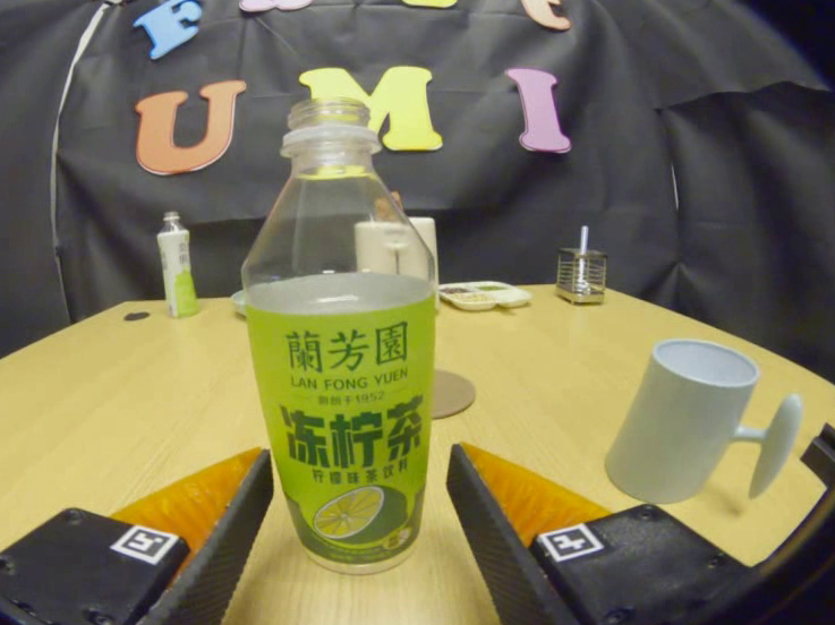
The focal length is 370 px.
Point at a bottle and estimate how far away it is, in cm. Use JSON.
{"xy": [340, 297], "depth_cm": 9.4}
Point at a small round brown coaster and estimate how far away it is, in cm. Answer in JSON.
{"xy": [451, 384], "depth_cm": 30.2}
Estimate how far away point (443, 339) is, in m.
0.421
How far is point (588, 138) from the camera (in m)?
0.708
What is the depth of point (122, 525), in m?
0.063
